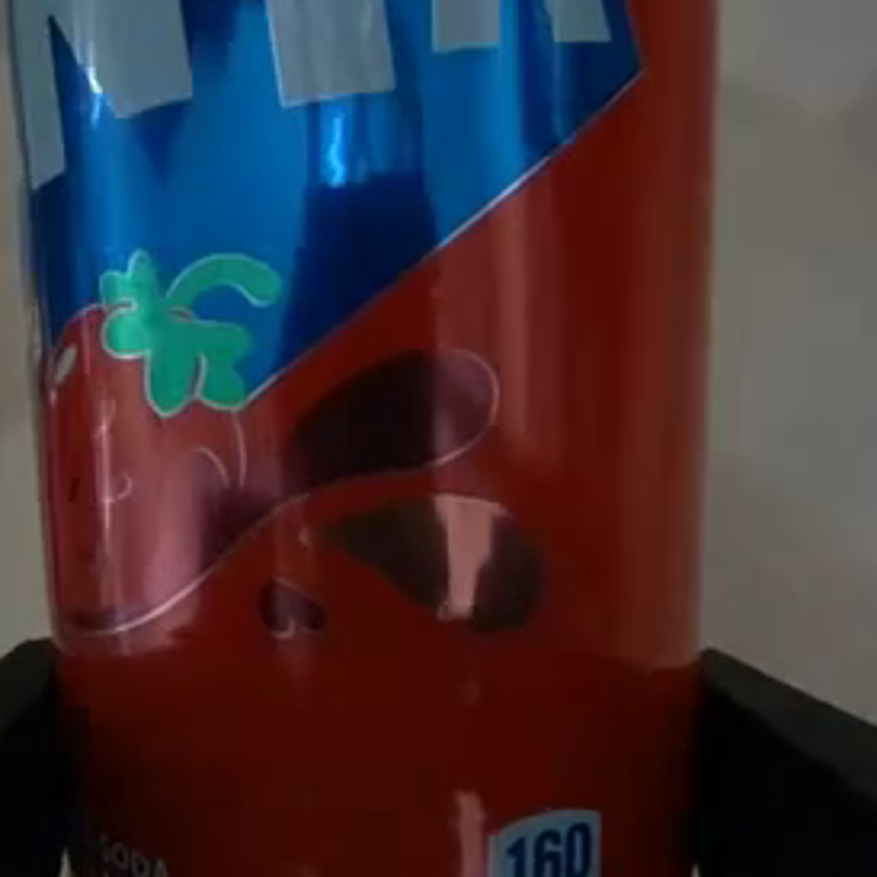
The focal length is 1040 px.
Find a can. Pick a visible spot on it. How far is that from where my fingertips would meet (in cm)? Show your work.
Where the fingertips would meet: pixel (398, 708), depth ≈ 11.0 cm
Can: pixel (369, 132), depth ≈ 7.3 cm
Ahead = object depth - fingertip depth = 7.3 - 11.0 = -3.7 cm
Right of the fingertips ≈ -0.5 cm
Down from the fingertips ≈ -4.7 cm
Distance = √(ahead² + right² + down²) = √((-3.7)² + (-0.5)² + (-4.7)²) = 6.0 cm
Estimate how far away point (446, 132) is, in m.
0.073
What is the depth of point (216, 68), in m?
0.074
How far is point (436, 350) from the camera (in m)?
0.076
